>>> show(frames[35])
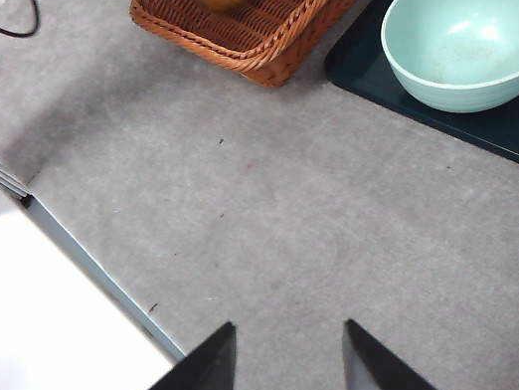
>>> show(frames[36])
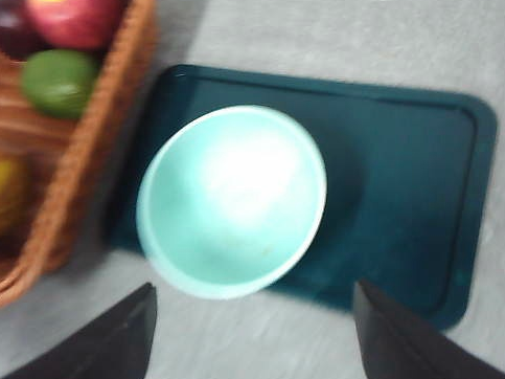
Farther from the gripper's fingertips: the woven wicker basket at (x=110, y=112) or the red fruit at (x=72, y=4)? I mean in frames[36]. red fruit
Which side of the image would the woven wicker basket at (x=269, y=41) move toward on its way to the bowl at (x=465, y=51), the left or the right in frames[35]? right
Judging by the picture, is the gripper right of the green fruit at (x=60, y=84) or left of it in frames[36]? right
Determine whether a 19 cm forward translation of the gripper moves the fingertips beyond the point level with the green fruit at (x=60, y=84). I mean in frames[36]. no
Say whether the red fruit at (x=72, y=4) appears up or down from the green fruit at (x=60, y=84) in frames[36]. up
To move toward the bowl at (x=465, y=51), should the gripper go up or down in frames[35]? up
